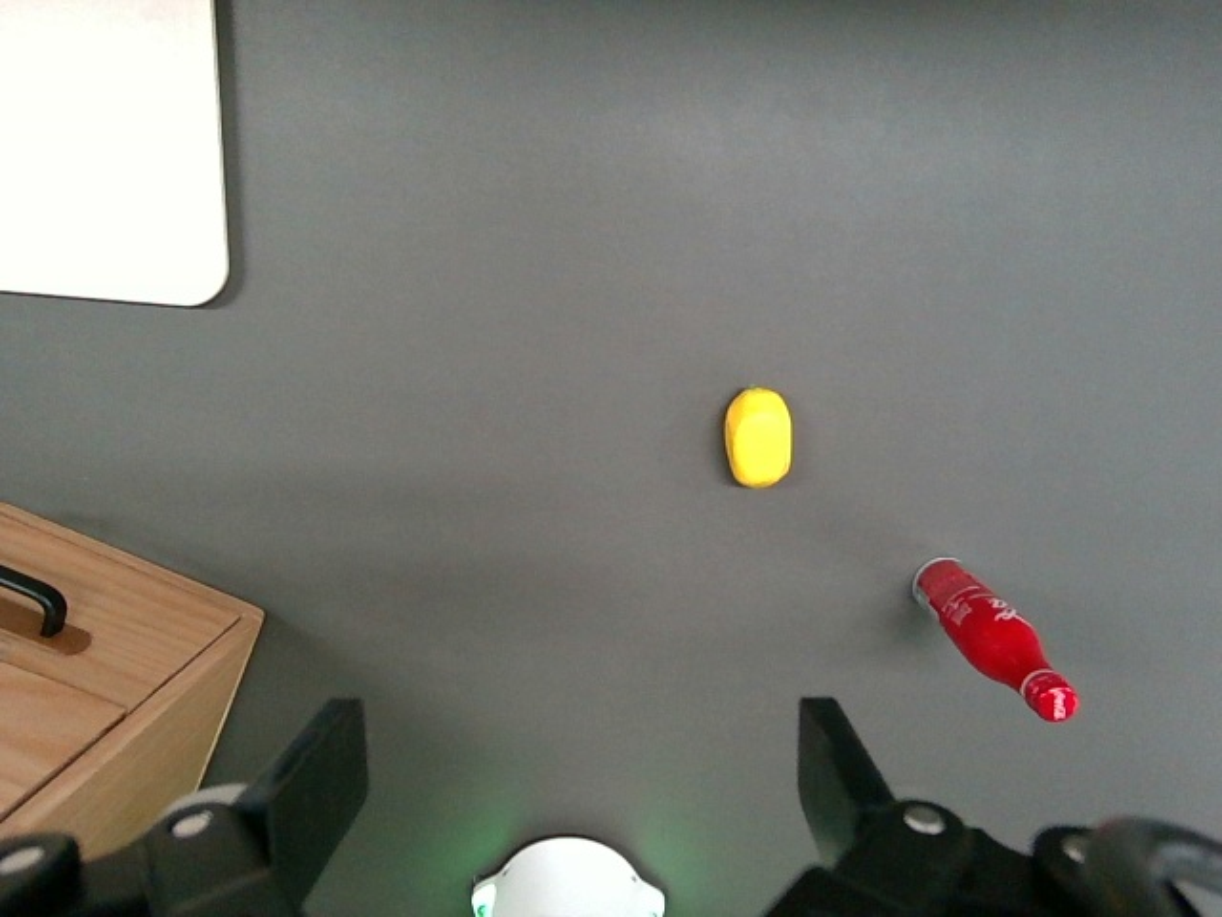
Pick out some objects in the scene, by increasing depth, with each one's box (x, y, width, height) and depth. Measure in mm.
1. wooden drawer box: [0, 504, 263, 354]; 469 mm
2. red bottle: [913, 558, 164, 164]; 530 mm
3. white rectangular board: [0, 0, 229, 306]; 551 mm
4. yellow oval object: [726, 388, 66, 99]; 564 mm

